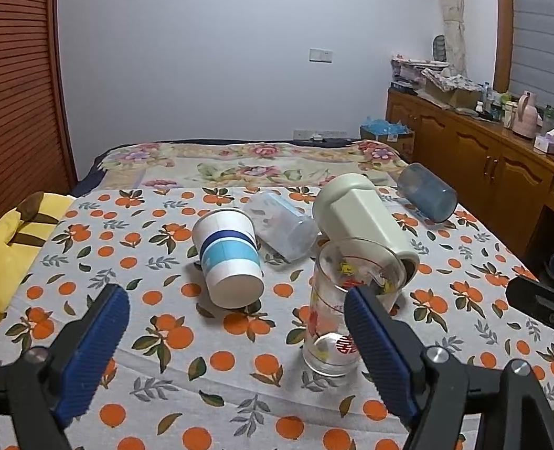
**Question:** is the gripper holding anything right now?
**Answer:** no, it doesn't look like it

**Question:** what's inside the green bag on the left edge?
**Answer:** the bag-like thing there is yellow, not green, and its contents can't be seen

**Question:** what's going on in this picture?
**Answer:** a gripper with dark fingers is reaching over a table with an orange floral cloth, where several cups and tumblers are sitting, with a patterned bed and a wooden sideboard behind.

**Question:** What depth would a depth sensor at the camera report for the cluttered wooden sideboard located at 503,158? Measure in feet. Digits only.
**Answer:** 4.3

